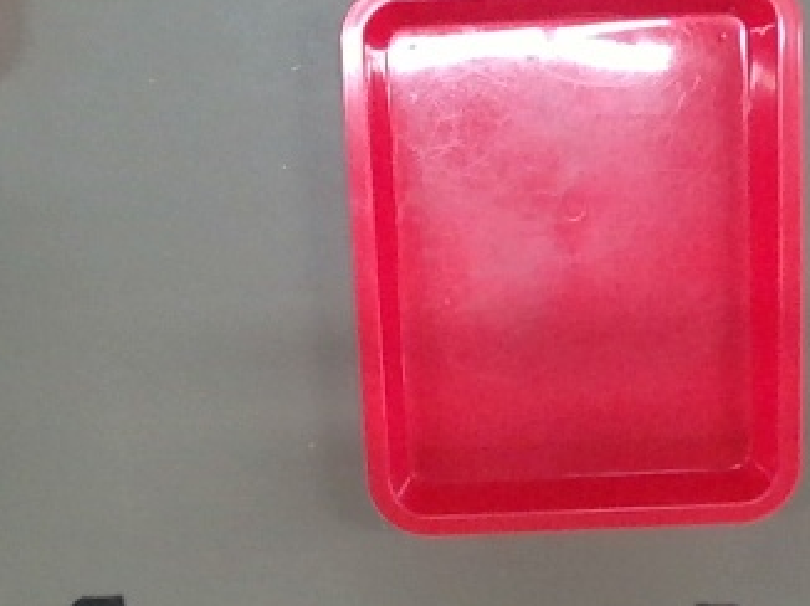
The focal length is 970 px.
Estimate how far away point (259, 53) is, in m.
0.581
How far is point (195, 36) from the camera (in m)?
0.579
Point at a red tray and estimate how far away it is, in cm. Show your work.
Position in the image: (572, 140)
Edge pixels: (355, 260), (799, 240)
Apparent size = sqrt((799 - 355)^2 + (260 - 240)^2) = 444 px
Actual size ≈ 26.4 cm
Distance = focal length * actual size / apparent size = 970 * 26.4 / 444 = 57.7 cm
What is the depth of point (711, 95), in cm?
58.3
